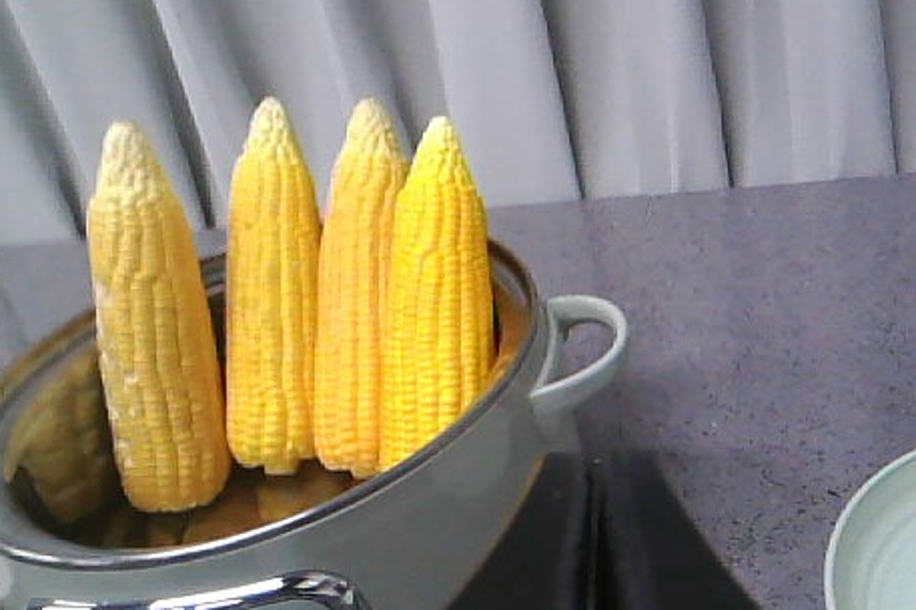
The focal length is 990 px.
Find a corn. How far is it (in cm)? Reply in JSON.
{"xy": [159, 358], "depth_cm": 43.8}
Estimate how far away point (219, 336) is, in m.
0.484
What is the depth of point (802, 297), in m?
0.649
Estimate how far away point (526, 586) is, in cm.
8.5
